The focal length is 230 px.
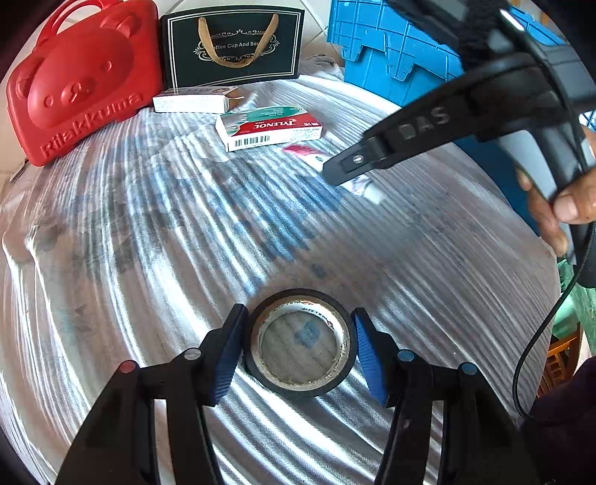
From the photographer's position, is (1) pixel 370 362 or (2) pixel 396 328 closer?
(1) pixel 370 362

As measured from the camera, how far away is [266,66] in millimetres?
344

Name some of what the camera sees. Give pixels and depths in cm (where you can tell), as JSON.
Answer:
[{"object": "blue crate", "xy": [391, 56]}, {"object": "black tape roll", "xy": [261, 373], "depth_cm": 9.3}, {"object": "black gift bag", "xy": [233, 45]}, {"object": "red Rilakkuma case", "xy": [82, 75]}]

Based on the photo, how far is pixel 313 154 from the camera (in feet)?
0.684

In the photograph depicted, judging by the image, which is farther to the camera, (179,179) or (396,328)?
(179,179)

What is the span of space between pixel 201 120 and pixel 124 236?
19.8 cm

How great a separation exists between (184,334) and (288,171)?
15.7cm

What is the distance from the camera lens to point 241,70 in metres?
0.326

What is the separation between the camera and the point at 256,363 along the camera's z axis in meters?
0.095

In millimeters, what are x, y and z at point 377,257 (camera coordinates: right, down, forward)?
(57, 4, 155)

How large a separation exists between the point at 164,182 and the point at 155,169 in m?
0.030

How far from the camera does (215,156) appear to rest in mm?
204

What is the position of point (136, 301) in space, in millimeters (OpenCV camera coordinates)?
(-102, 31, 118)

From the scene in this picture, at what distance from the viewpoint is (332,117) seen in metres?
0.282

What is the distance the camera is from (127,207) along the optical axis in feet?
0.522

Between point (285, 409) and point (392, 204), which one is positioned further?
point (392, 204)

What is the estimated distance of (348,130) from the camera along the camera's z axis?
0.263 m
